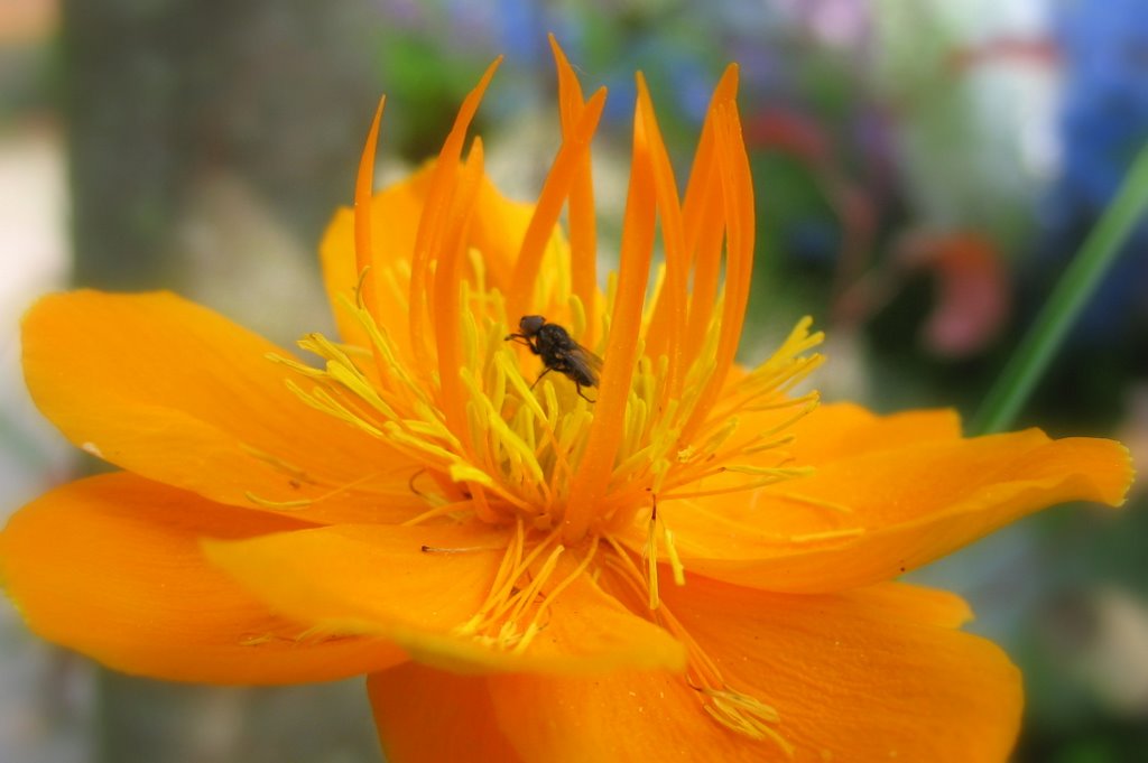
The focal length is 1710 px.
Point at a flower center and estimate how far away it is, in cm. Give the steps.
Location: (551, 420)
Opposite edges: (288, 383), (789, 438)
Size in the image = √((789 − 288)² + (438 − 383)²) = 504 px
True size ≈ 2.4 cm
Depth = focal length × true size ÷ size in the image = 1710 × 2.4 ÷ 504 = 8.1 cm
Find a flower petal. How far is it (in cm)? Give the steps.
Location: (790, 672)
Opposite edges: (496, 705), (1015, 672)
Size in the image = √((1015 − 496)² + (705 − 672)²) = 520 px
True size ≈ 2.2 cm
Depth = focal length × true size ÷ size in the image = 1710 × 2.2 ÷ 520 = 7.2 cm
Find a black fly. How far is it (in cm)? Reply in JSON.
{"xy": [558, 352], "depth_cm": 8.3}
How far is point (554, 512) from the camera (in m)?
0.082
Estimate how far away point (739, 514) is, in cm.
8.6
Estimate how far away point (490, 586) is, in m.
0.077
